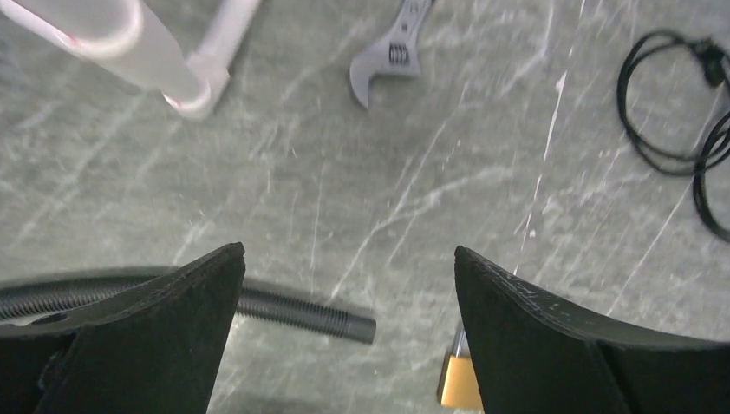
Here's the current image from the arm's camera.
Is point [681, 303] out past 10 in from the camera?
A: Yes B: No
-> A
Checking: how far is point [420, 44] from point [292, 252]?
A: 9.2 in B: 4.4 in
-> A
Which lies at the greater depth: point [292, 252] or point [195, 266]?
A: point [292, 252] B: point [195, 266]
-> A
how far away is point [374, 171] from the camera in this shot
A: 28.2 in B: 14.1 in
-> B
